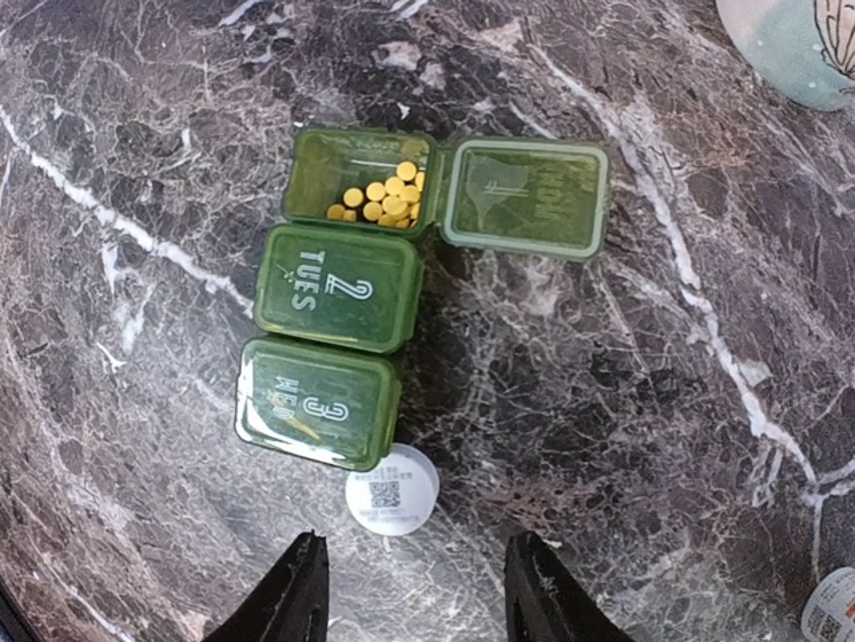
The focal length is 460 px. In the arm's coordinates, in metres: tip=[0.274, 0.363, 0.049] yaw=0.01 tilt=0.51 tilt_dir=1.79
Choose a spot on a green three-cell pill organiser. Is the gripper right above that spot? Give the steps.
Green three-cell pill organiser: at (339, 281)
Spot straight below the gripper: (427, 515)
Gap right in the image ≈ -0.020 m
Gap up in the image ≈ 0.063 m
Image right, in the arm's axes = (cos(yaw), sin(yaw)) = (cos(0.01), sin(0.01)) = (1.000, 0.010)
Image up, in the arm's axes = (-sin(yaw), cos(yaw)) = (-0.010, 1.000)
Move = gap right * image right + gap up * image up = -0.020 * (1.000, 0.010) + 0.063 * (-0.010, 1.000) = (-0.021, 0.063) m
New position = tip + move = (0.274, 0.363) + (-0.021, 0.063) = (0.253, 0.426) m
Distance to move = sqrt((-0.021)^2 + 0.063^2) = 0.066 m
Lined up (within 0.02 m)? 0.066 >= 0.02, so no
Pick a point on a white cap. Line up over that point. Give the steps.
White cap: at (390, 498)
Spot straight below the gripper: (427, 515)
Gap right in the image ≈ -0.010 m
Gap up in the image ≈ 0.005 m
Image right, in the arm's axes = (cos(yaw), sin(yaw)) = (cos(0.01), sin(0.01)) = (1.000, 0.010)
Image up, in the arm's axes = (-sin(yaw), cos(yaw)) = (-0.010, 1.000)
Move = gap right * image right + gap up * image up = -0.010 * (1.000, 0.010) + 0.005 * (-0.010, 1.000) = (-0.010, 0.005) m
New position = tip + move = (0.274, 0.363) + (-0.010, 0.005) = (0.264, 0.368) m
Distance to move = sqrt((-0.010)^2 + 0.005^2) = 0.011 m
Lined up to begin with (within 0.02 m)? 0.011 < 0.02, so yes
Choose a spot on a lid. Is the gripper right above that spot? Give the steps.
Lid: at (313, 401)
Spot straight below the gripper: (427, 515)
Gap right in the image ≈ -0.027 m
Gap up in the image ≈ 0.033 m
Image right, in the arm's axes = (cos(yaw), sin(yaw)) = (cos(0.01), sin(0.01)) = (1.000, 0.010)
Image up, in the arm's axes = (-sin(yaw), cos(yaw)) = (-0.010, 1.000)
Move = gap right * image right + gap up * image up = -0.027 * (1.000, 0.010) + 0.033 * (-0.010, 1.000) = (-0.027, 0.033) m
New position = tip + move = (0.274, 0.363) + (-0.027, 0.033) = (0.247, 0.396) m
Distance to move = sqrt((-0.027)^2 + 0.033^2) = 0.043 m
Lined up (within 0.02 m)? 0.043 >= 0.02, so no
